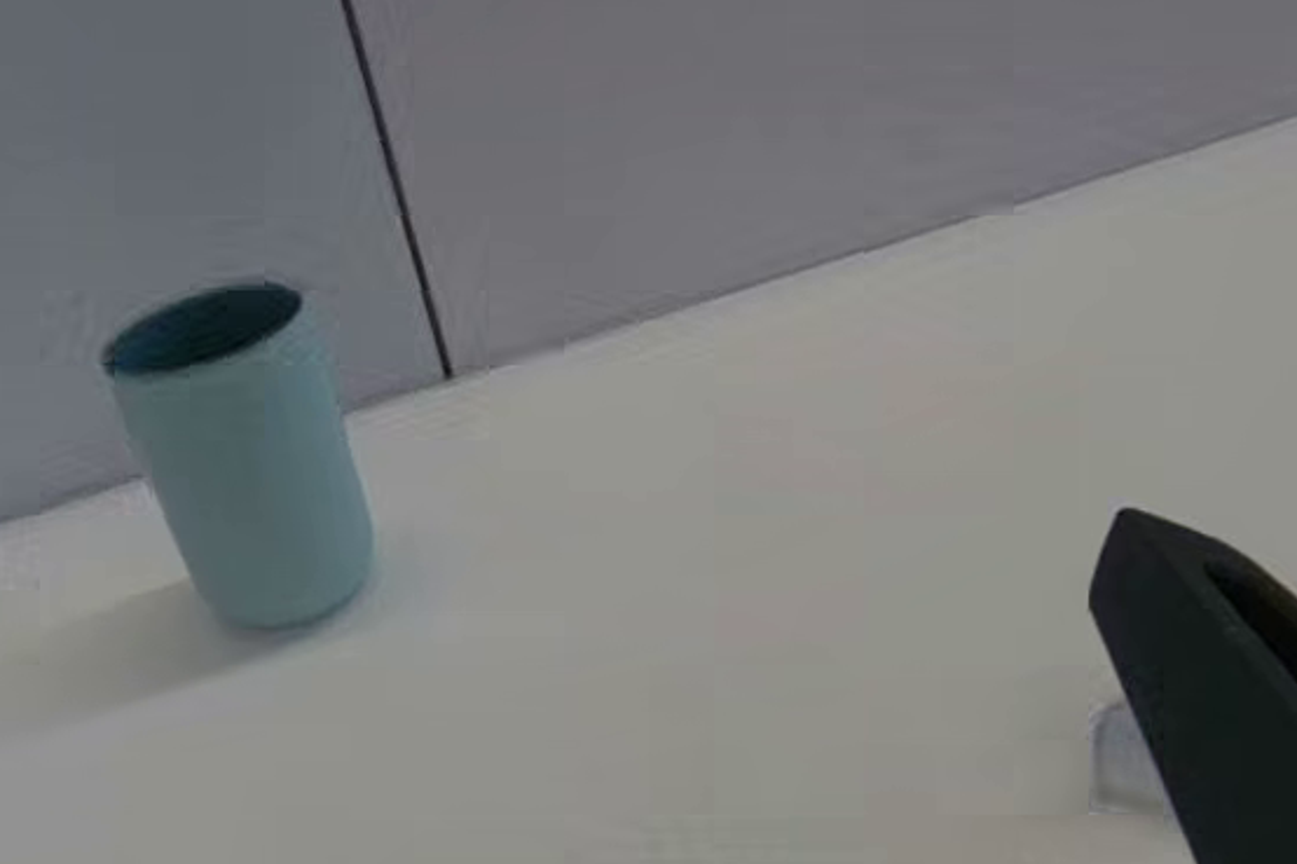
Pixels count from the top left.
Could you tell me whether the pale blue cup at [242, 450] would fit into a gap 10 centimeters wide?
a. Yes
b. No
a
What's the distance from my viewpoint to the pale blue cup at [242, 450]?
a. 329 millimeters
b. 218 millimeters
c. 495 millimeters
c
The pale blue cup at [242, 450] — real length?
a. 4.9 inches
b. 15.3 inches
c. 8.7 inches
a
